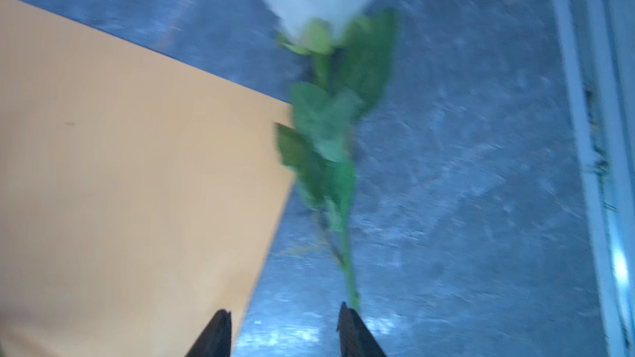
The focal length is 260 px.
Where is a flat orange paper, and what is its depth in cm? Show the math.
Position in the image: (89, 172)
Opposite edges: (0, 343), (113, 37)
Span in the image = √((113 - 0)² + (343 - 37)²) = 326 px
Actual span ≈ 29.6 cm
Depth = focal length · actual span / span in the image = 260 · 29.6 / 326 = 23.6 cm
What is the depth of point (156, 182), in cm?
21.4
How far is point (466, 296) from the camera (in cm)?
18.6
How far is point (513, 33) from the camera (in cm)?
16.8
